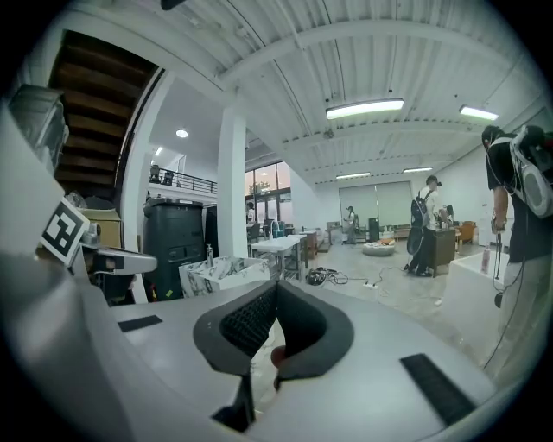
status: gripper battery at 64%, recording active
how far is the surface at x=356, y=153 from the spot near x=223, y=271 in real life
Report lengths in feet.
13.8 feet
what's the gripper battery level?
64%
I want the one farther from the camera, the spot near x=223, y=271 or the surface at x=326, y=247.
the surface at x=326, y=247
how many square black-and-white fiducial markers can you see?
just one
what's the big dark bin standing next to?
It's standing next to a white pillar.
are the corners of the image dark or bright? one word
Dark
If I'm looking through this camera, how far away is the surface at x=282, y=304? Report lengths in feet.
0.3 feet
Which is nearest the camera out of the surface at x=343, y=258 and the surface at x=332, y=99?
the surface at x=332, y=99
